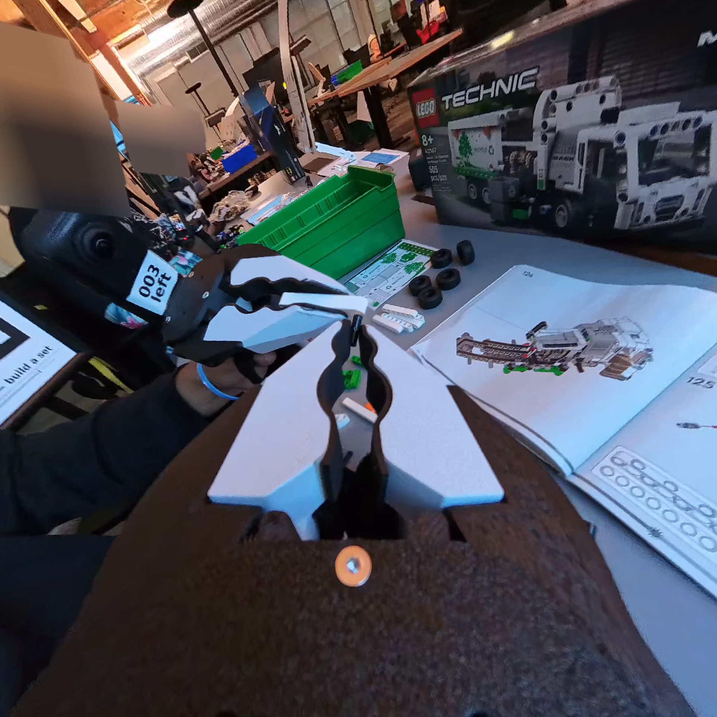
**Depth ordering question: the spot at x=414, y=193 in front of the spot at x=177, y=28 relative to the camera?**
Yes.

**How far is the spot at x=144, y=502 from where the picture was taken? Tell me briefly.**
Estimated at 6.3 cm.

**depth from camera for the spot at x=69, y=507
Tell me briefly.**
Depth: 35.8 cm.

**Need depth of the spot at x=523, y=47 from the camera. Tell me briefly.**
Roughly 27.3 cm from the viewpoint.

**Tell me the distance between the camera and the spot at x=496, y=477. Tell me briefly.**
Roughly 6.8 cm from the viewpoint.

